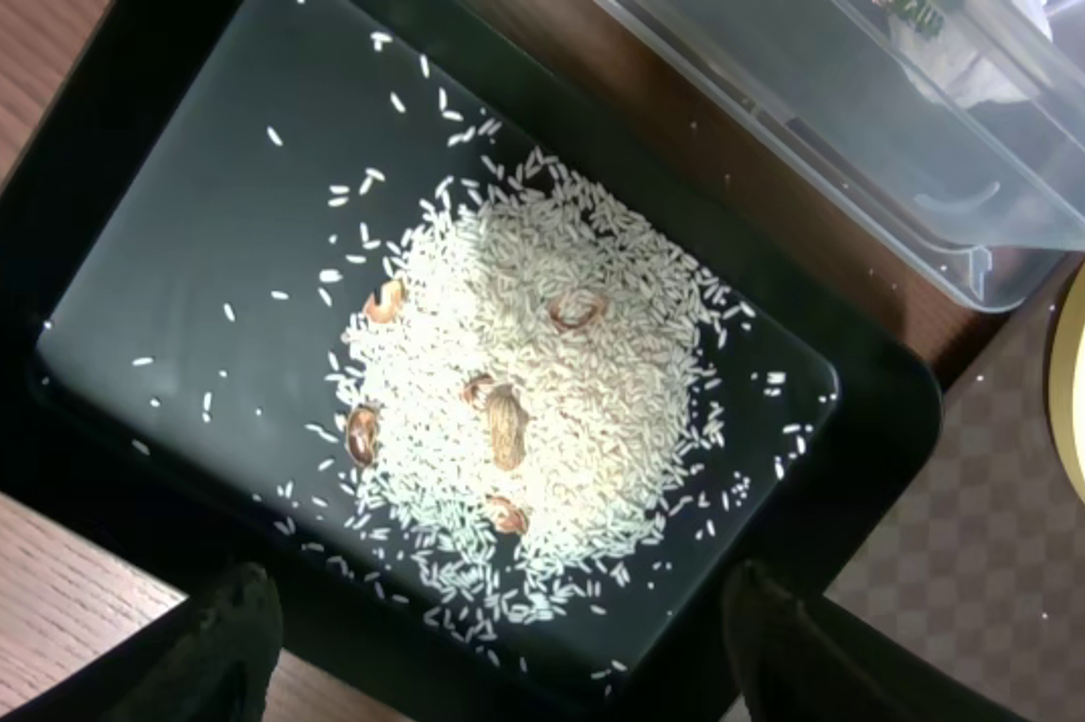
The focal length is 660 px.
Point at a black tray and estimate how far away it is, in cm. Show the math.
Position in the image: (229, 191)
Edges: (36, 134), (745, 553)
Size in the image = sqrt((745 - 36)^2 + (553 - 134)^2) = 824 px
Real size ≈ 26.5 cm
Distance = focal length * real size / size in the image = 660 * 26.5 / 824 = 21.2 cm
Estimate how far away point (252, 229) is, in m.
0.216
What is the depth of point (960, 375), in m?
0.247
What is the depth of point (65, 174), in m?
0.186
